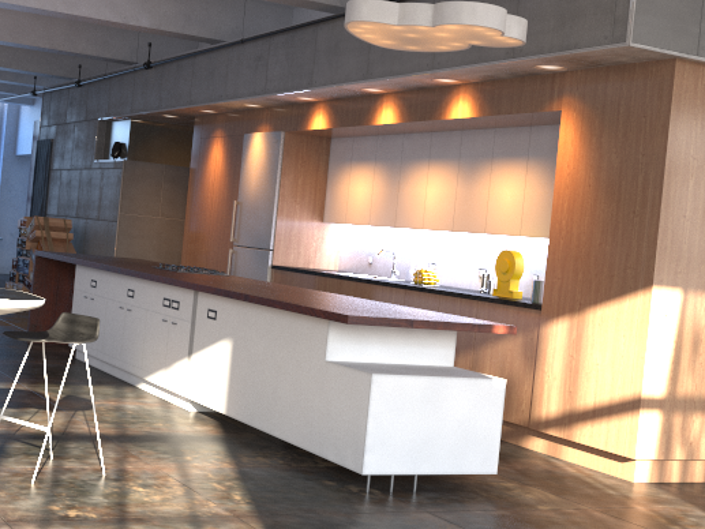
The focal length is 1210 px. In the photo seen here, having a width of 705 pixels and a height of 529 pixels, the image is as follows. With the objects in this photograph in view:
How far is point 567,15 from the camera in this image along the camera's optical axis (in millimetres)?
7905

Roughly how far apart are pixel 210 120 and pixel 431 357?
25.0 feet

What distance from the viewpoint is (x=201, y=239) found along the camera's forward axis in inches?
562

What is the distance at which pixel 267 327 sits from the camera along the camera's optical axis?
7716mm

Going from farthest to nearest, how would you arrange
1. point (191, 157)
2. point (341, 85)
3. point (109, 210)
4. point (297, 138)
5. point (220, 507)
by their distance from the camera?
1. point (109, 210)
2. point (191, 157)
3. point (297, 138)
4. point (341, 85)
5. point (220, 507)

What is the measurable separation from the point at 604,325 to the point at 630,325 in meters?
0.24

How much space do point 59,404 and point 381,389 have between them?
9.91 feet

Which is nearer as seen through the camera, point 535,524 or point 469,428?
point 535,524

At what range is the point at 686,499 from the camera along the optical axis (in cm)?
744

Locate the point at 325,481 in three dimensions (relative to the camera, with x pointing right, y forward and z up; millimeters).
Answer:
(-155, 6807, -1225)

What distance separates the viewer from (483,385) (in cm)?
692

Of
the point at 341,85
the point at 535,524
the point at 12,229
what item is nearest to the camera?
the point at 535,524

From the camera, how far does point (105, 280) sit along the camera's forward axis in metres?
10.6

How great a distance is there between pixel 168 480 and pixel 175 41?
35.3ft

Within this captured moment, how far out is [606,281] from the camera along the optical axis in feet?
26.6

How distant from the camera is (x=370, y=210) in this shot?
12.0 meters

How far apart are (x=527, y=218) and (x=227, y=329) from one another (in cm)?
286

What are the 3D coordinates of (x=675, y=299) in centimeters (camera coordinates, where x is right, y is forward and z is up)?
(206, 784, -22)

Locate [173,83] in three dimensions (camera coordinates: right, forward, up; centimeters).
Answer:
(-211, 1411, 213)

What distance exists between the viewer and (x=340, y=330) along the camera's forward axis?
7.06m

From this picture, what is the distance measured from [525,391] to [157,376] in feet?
9.27

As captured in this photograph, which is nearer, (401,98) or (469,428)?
(469,428)
